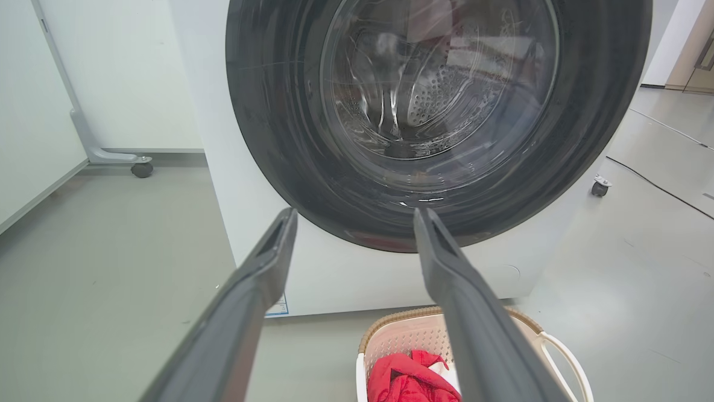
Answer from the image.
The surface at (101,219) — depth in centimetres? Number only. Answer: 83.9
The surface at (80,74) — depth in centimetres? Number only. Answer: 98.1
The surface at (612,173) — depth in centimetres? Number only. Answer: 135.3
